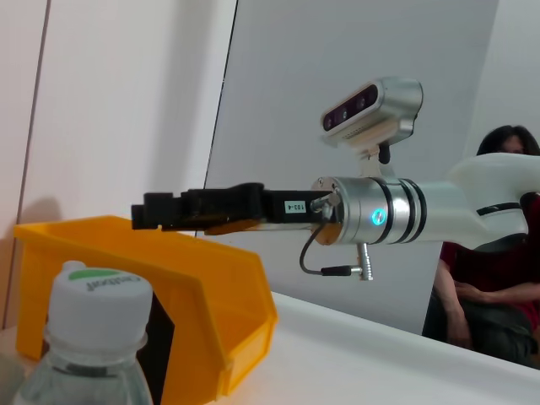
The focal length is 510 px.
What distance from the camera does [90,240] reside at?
21.37 inches

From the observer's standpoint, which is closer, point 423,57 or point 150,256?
point 150,256

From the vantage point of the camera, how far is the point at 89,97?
58.0 centimetres

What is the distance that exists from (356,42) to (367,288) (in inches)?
15.55

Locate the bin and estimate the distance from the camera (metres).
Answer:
(194,278), 0.395 metres

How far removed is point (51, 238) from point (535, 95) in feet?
8.419

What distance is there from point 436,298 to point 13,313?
1.740 m

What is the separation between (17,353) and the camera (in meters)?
0.483

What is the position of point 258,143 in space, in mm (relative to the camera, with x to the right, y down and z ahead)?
(-10, -106, 871)

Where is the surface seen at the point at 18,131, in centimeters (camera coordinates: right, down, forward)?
(-23.5, -7.1, 49.7)

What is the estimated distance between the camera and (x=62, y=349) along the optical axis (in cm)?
16.3

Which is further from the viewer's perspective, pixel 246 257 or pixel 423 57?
pixel 423 57

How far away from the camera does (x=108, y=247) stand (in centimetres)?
56.1

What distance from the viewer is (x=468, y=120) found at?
78.5 cm

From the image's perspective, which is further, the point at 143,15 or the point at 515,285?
the point at 515,285

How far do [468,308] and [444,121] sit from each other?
1374 mm

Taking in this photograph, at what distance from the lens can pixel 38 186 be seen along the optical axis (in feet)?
1.759

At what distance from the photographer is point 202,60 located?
2.640 feet
